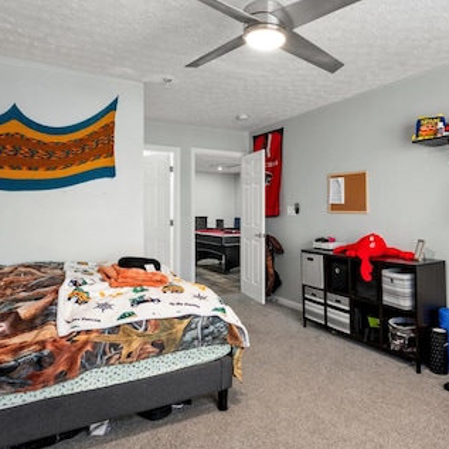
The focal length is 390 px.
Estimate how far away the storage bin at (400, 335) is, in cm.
313.9
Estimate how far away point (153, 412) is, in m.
2.293
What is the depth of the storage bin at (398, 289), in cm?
316.5
